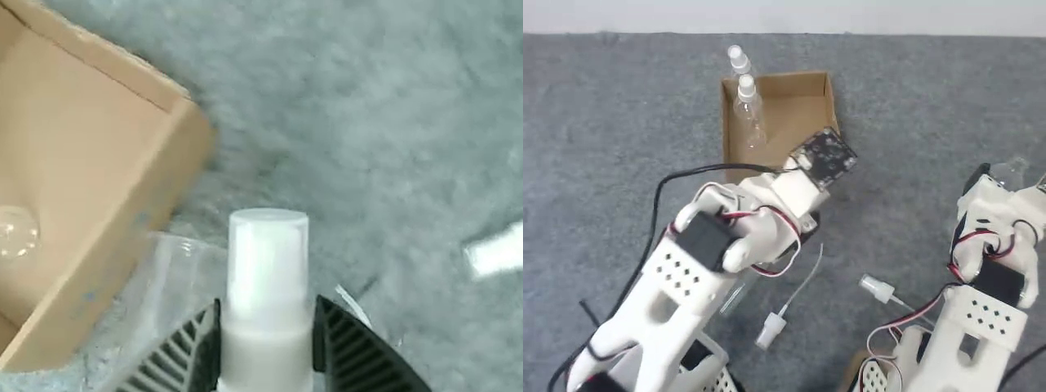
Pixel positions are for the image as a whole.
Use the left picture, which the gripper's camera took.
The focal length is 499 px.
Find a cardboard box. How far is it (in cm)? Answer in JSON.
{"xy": [100, 224], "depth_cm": 26.4}
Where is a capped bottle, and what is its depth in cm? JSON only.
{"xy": [263, 363], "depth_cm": 12.2}
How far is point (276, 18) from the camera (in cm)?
32.8
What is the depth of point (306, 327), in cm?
12.5
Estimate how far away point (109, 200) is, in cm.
32.8
